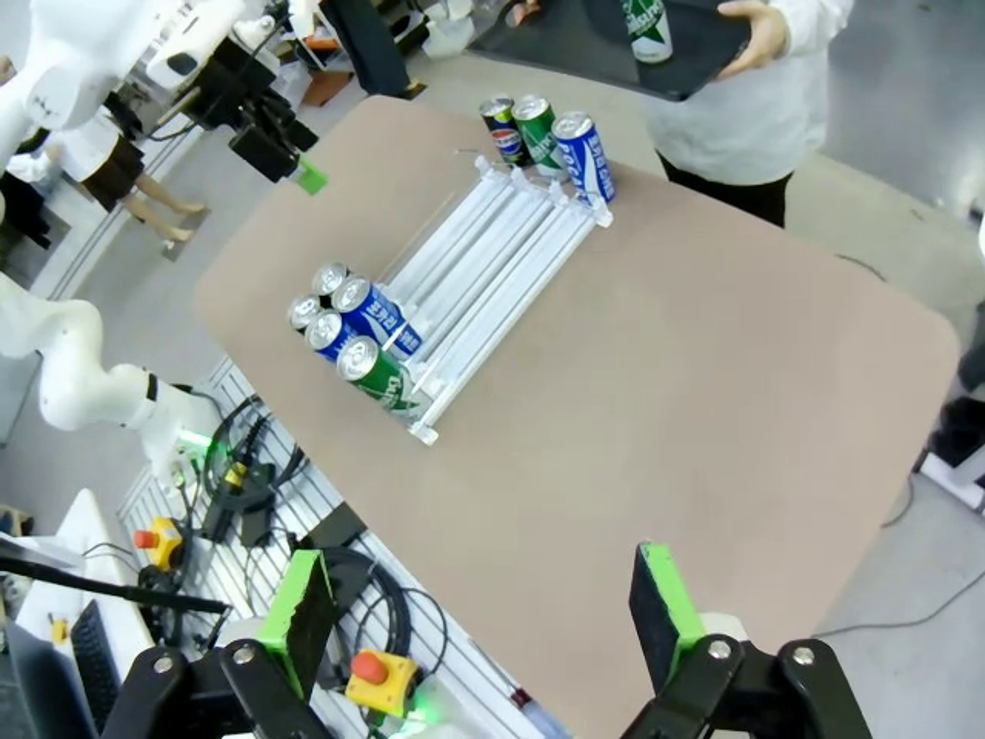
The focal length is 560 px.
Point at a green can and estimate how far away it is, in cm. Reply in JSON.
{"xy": [363, 365], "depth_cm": 57.4}
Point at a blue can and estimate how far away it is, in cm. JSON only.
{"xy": [576, 131], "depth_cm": 62.1}
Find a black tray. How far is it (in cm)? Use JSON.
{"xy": [713, 39], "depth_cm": 52.7}
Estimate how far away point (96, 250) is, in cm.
354.3
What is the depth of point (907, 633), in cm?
102.7
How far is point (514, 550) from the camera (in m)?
0.58
